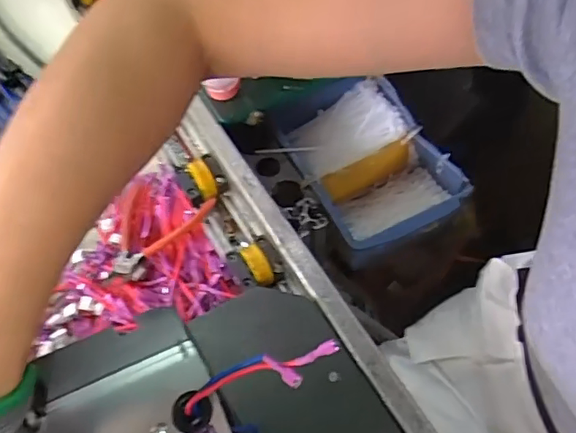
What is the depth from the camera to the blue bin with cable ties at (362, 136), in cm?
68.9
